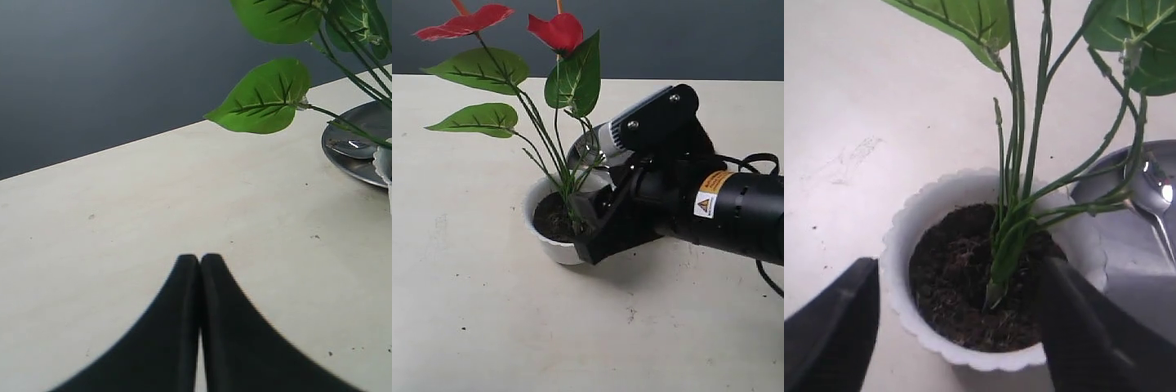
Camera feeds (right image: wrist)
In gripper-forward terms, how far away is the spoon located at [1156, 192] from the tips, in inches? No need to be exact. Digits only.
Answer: 9
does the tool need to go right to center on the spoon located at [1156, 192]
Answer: Yes
